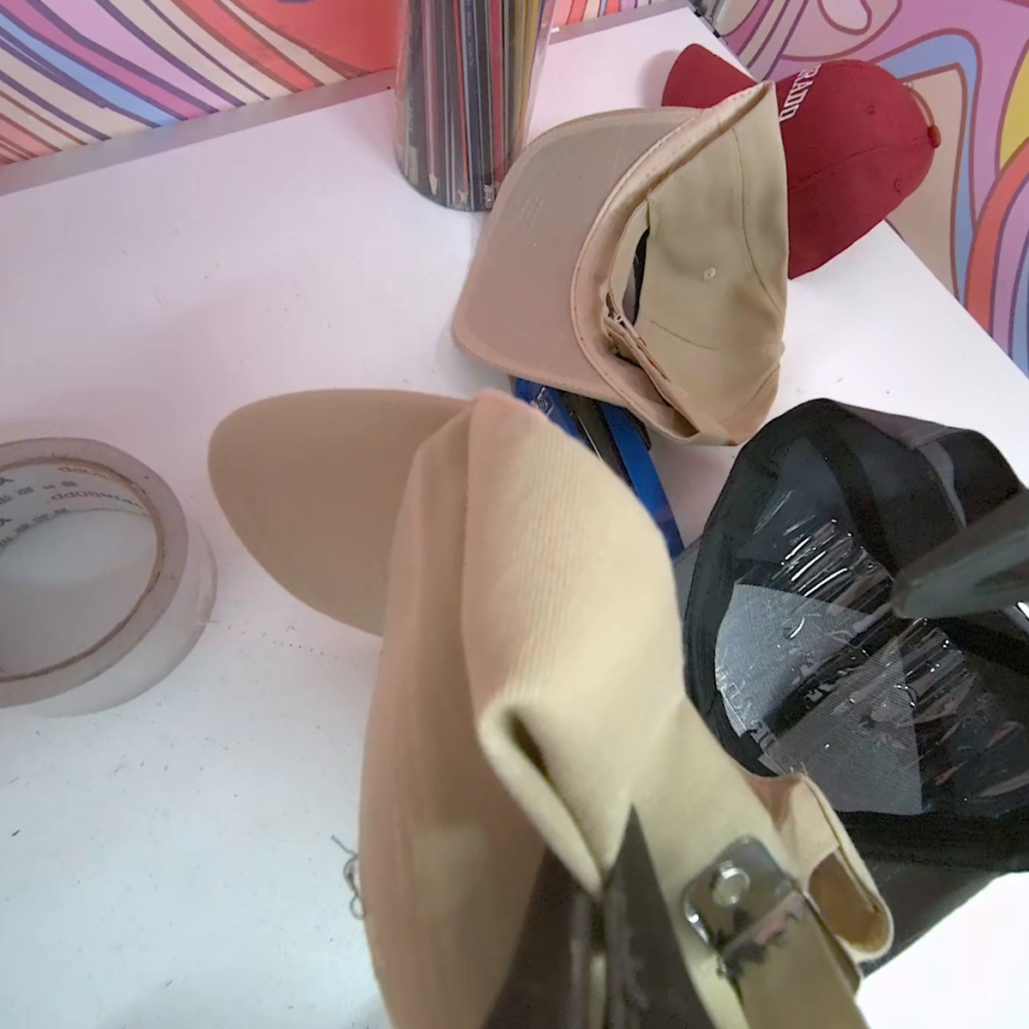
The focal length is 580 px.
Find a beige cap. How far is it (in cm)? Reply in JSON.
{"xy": [662, 183], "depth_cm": 34.0}
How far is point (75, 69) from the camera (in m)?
0.32
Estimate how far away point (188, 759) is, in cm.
24.5
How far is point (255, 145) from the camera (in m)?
0.37
